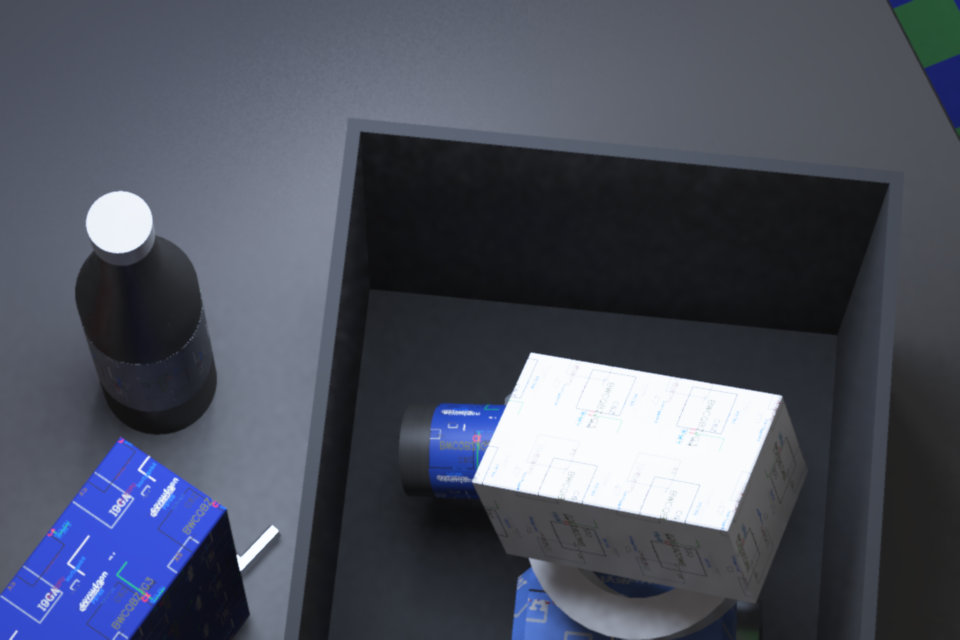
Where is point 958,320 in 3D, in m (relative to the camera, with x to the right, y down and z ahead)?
(0.253, 0.000, 1.754)

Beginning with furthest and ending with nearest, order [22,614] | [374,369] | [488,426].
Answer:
[374,369] → [488,426] → [22,614]

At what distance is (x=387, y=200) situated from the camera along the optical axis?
64.14 inches

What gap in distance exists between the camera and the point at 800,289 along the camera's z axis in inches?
66.47

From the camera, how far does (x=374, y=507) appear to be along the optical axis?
1714 millimetres

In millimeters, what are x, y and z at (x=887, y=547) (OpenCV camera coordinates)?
(210, 117, 1713)

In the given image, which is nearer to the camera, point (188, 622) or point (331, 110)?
point (188, 622)

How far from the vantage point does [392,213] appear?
164.5cm

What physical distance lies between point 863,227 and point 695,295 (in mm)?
139

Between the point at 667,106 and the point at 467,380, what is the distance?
19.0 centimetres

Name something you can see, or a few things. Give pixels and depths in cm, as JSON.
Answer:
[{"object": "box", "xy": [642, 476], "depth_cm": 148.7}]

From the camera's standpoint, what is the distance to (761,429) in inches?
58.46

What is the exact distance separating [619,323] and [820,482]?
13.5cm

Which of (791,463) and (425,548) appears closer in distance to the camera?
(791,463)

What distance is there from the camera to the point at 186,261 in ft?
5.267

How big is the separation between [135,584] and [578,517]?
0.202 metres

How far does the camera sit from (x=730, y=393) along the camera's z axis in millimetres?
1502

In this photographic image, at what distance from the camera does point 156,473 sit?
1517 millimetres
